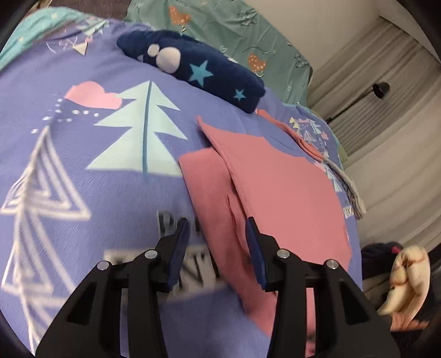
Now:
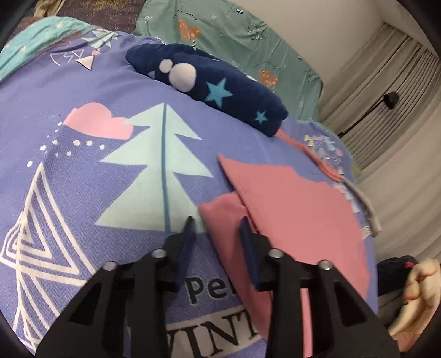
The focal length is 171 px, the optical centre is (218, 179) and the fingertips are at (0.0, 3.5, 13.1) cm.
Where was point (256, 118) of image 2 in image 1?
[235, 95]
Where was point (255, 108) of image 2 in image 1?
[233, 87]
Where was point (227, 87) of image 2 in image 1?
[209, 68]
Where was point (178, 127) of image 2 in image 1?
[160, 100]
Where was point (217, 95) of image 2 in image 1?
[199, 75]
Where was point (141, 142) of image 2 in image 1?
[128, 111]
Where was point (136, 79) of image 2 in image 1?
[125, 61]
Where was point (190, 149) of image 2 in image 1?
[169, 116]
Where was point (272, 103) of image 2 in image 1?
[250, 82]
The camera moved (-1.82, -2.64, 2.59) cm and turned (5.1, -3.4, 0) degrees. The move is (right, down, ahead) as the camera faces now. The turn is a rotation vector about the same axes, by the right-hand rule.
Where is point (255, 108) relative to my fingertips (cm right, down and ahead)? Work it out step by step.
In image 1: (233, 87)
Lens distortion: large, but it mostly cancels out here
With the camera's turn undone = (233, 87) rotated by (-5.1, 3.4, 0) degrees = (242, 105)
Disparity in x = 242 - 255 = -13 px
Pixels from centre = 242 - 218 = 24 px
Depth = (focal length * move right - pixels from centre * move ahead) / disparity = (171 * (-1.82) - 24 * 2.59) / (-13) = (-311.22 - 62.16) / (-13) = -373.38 / (-13) = 28.7 cm
Right of the camera ≈ 6.7 cm
Down from the camera ≈ -13.0 cm
Offset = (right, down, depth) - fingertips = (6.7, -13.0, 28.7) - (0.0, 3.5, 13.1) = (6.7, -16.5, 15.6) cm
Between the fingers? no
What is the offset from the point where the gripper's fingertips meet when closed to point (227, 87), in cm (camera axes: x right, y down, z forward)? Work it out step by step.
In image 1: (209, 68)
Lens distortion: too large to triangulate
Estimated depth ≈ 28.5 cm
Right of the camera ≈ 1.8 cm
Down from the camera ≈ -17.4 cm
Offset = (right, down, depth) - fingertips = (1.8, -17.4, 28.5) - (0.0, 3.5, 13.1) = (1.8, -20.9, 15.4) cm
Between the fingers? no
